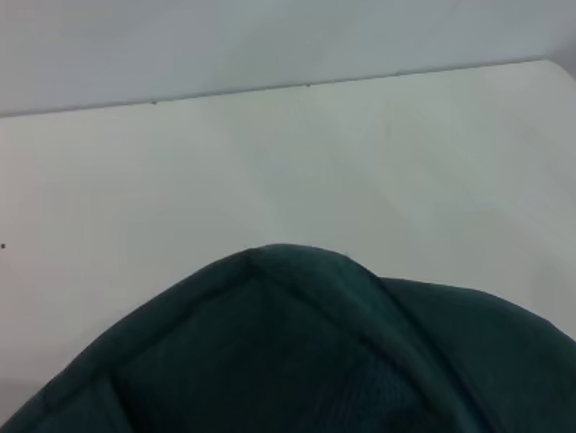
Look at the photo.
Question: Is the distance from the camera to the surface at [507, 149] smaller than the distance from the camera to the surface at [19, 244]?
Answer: no

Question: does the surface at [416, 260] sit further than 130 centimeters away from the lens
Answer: no

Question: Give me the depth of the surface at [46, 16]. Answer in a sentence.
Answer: The camera is 37.7 centimeters from the surface at [46, 16].

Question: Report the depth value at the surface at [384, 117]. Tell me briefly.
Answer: Roughly 60.6 centimeters.

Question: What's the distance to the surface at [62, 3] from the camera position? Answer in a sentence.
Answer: Its depth is about 37.5 centimeters.

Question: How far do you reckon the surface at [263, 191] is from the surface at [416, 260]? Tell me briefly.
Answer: About 10.5 centimeters, straight-line.

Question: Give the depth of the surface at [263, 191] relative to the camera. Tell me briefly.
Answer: About 48.8 centimeters from the camera.

